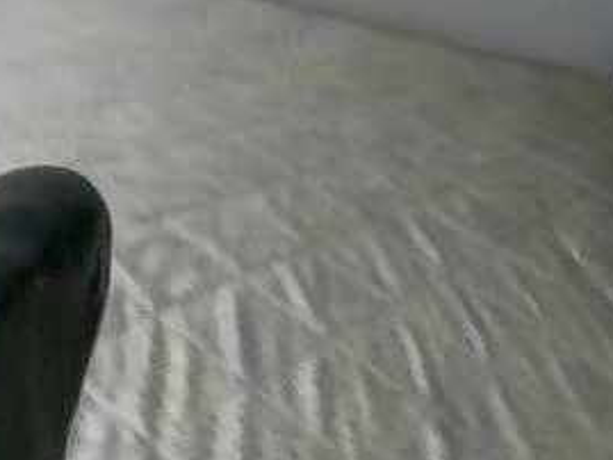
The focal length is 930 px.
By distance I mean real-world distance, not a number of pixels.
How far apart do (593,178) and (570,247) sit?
0.700 feet

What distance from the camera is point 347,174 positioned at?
0.975 m

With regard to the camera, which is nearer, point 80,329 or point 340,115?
point 80,329

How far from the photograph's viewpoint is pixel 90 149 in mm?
870

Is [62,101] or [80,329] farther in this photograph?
[62,101]

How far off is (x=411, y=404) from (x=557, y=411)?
0.131m

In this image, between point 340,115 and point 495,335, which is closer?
point 495,335

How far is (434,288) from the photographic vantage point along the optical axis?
83.9 cm

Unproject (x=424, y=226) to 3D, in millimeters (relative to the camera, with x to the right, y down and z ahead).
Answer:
(119, -4, 929)

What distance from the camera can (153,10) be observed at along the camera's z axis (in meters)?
1.220

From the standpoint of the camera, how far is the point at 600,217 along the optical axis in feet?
3.513

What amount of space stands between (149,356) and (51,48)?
500mm

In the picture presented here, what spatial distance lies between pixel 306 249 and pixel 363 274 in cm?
5.6

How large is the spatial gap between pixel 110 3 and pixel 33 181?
1.153m

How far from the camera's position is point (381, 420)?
26.39 inches

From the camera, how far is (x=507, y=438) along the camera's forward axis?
2.278ft

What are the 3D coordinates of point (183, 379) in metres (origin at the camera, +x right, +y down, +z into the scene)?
(-0.084, 0.102, 0.647)

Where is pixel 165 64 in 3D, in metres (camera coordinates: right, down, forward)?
(-0.165, -0.194, 1.079)

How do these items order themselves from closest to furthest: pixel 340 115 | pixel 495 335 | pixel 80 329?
pixel 80 329
pixel 495 335
pixel 340 115

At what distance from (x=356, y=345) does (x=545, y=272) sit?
0.921 ft

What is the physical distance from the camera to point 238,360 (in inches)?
26.71

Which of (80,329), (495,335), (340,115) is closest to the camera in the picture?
(80,329)

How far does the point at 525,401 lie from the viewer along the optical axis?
0.739 metres
